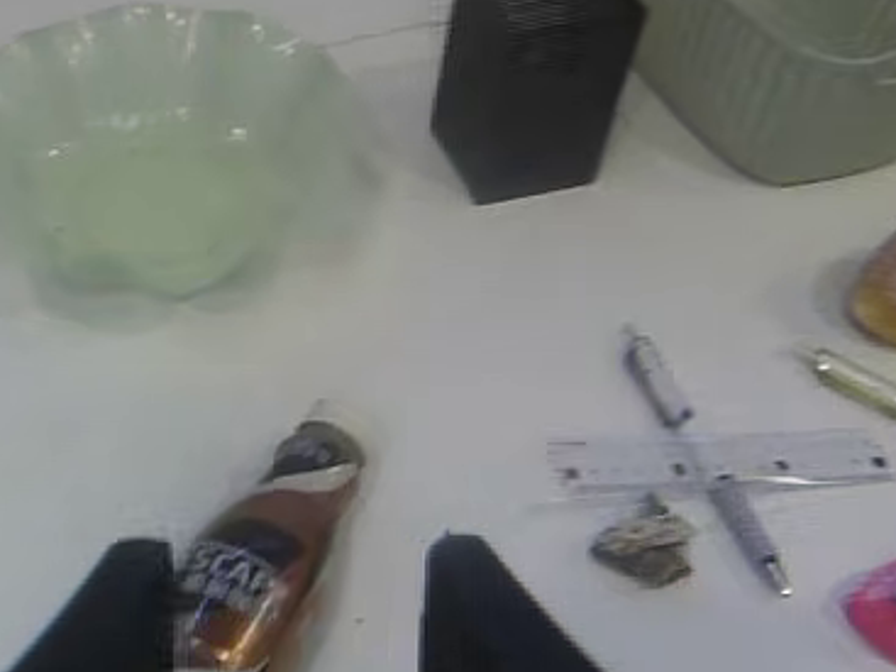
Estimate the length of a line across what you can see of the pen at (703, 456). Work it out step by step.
Actual size ≈ 14.1 cm
Edges: (625, 332), (789, 592)
Size in pixels = √((789 − 625)² + (592 − 332)²) = 307 px
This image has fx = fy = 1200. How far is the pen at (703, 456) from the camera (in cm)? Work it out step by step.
Distance = focal length × actual size / size in pixels = 1200 × 14.1 / 307 = 55.1 cm
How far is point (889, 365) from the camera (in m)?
0.583
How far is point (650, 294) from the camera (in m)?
0.611
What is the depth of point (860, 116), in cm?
62.4
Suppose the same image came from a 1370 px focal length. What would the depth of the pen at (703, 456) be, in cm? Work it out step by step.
Distance = focal length × actual size / size in pixels = 1370 × 14.1 / 307 = 62.9 cm
